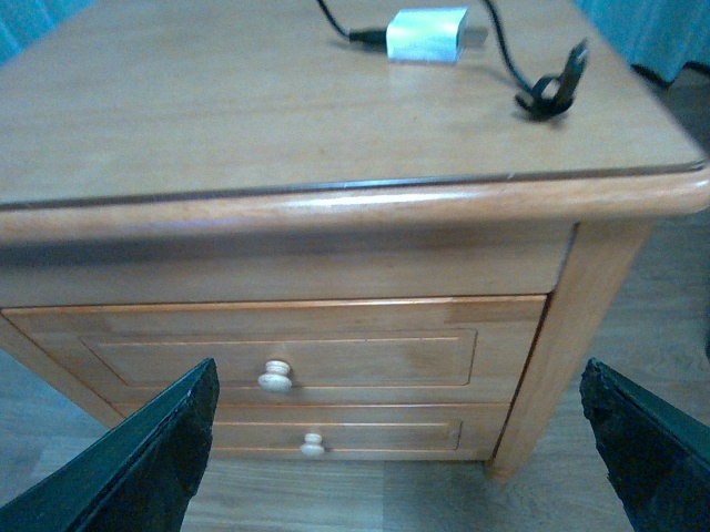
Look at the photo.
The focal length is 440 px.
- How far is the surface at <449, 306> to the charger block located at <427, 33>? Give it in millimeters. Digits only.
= 175
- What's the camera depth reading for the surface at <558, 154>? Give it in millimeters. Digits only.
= 205
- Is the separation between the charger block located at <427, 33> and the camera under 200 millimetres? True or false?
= False
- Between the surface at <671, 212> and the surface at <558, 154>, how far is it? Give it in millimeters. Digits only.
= 56
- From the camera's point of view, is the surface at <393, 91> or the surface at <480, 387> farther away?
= surface at <480, 387>
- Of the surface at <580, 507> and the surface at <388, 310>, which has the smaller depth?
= surface at <388, 310>
